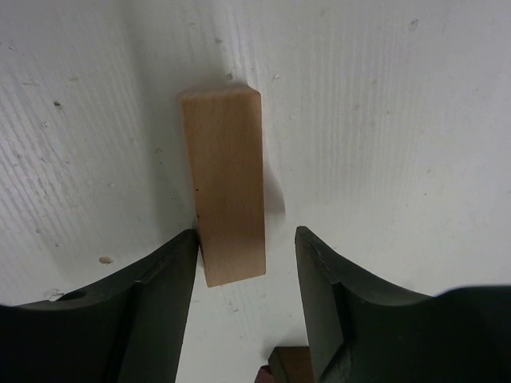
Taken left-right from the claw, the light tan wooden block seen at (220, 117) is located 0.3 inches to the left.
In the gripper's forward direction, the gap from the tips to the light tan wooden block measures 0.5 inches.
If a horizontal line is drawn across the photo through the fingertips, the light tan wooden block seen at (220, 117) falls above it.
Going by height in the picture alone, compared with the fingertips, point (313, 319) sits lower.
